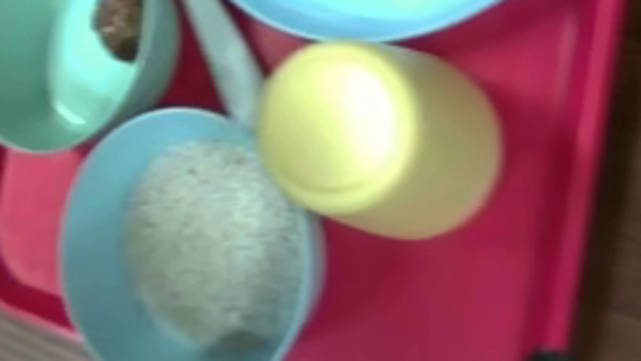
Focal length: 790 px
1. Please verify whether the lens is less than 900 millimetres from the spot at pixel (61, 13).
Yes
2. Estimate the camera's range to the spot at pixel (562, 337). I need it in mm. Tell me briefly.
The spot at pixel (562, 337) is at a depth of 300 millimetres.
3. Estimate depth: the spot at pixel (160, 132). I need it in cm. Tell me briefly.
The spot at pixel (160, 132) is at a depth of 33.7 centimetres.
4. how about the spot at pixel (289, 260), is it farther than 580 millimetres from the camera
No
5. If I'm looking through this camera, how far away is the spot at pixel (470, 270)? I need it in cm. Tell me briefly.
Looking through the camera, the spot at pixel (470, 270) is about 32.6 centimetres away.
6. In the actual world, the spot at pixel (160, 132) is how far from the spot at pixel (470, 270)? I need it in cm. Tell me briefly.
The distance from the spot at pixel (160, 132) to the spot at pixel (470, 270) is 13.6 centimetres.
